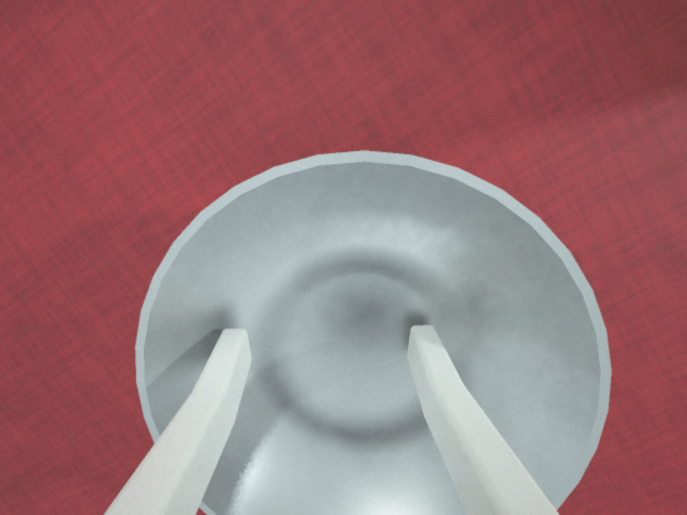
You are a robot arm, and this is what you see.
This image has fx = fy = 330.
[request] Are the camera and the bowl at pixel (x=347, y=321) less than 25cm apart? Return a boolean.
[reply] True
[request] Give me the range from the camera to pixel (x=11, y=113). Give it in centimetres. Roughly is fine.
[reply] In camera coordinates, pixel (x=11, y=113) has a depth of 14cm.
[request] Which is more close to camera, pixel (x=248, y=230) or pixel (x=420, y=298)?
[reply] Depth-wise, of pixel (x=248, y=230) and pixel (x=420, y=298), the nearer is pixel (x=248, y=230).
